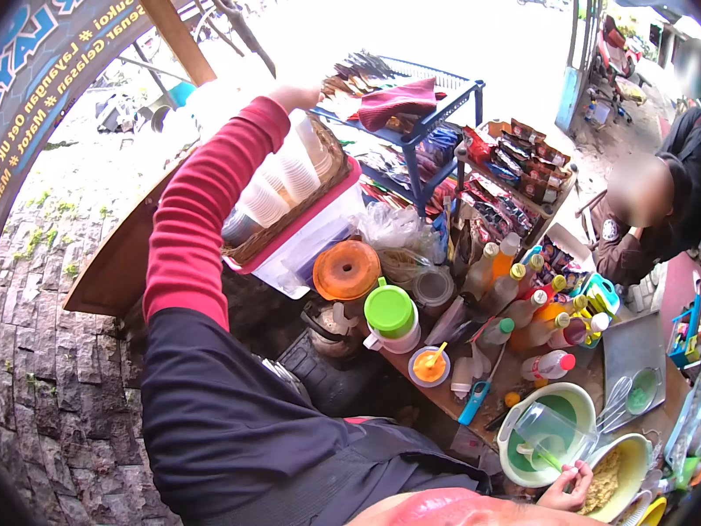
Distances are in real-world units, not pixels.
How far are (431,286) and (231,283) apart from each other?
70.0 cm

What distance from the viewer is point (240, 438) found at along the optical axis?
5.62 inches

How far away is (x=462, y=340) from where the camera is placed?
0.605 meters

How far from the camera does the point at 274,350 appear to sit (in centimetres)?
130.4

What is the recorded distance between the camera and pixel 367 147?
0.684 metres

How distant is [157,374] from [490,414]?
0.712 metres

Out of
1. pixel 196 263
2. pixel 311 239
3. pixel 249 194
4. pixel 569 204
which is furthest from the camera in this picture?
pixel 569 204

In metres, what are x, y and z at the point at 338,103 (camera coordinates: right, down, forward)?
(-0.025, -0.337, 0.503)

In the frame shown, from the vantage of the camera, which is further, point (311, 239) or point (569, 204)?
point (569, 204)

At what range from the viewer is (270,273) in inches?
24.08

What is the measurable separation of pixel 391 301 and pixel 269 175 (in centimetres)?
34.7

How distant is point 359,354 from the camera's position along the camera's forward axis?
36.53 inches

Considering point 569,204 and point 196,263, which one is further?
point 569,204

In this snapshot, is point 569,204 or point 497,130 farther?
point 569,204

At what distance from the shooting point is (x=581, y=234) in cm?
71.4

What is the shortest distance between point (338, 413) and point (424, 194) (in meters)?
0.781

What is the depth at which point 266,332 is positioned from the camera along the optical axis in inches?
48.36

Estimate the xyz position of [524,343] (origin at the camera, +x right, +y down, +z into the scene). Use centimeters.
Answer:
(41.1, 19.5, 52.3)

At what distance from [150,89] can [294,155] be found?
1.905 meters

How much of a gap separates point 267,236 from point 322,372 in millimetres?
631

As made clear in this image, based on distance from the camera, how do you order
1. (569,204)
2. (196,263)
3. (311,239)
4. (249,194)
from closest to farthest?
(196,263) < (249,194) < (311,239) < (569,204)

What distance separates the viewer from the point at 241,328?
1045 millimetres

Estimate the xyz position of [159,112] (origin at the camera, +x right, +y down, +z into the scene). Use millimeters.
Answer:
(-1274, -983, 1246)
